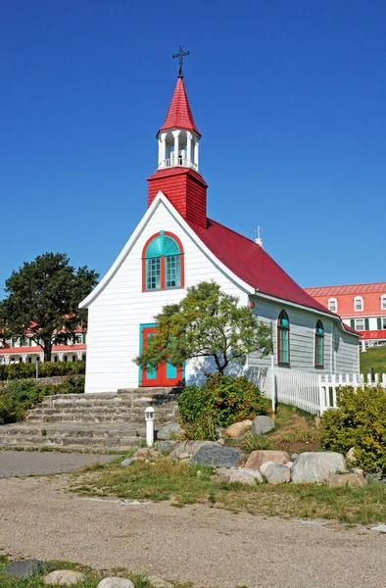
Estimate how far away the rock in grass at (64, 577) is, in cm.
505.9
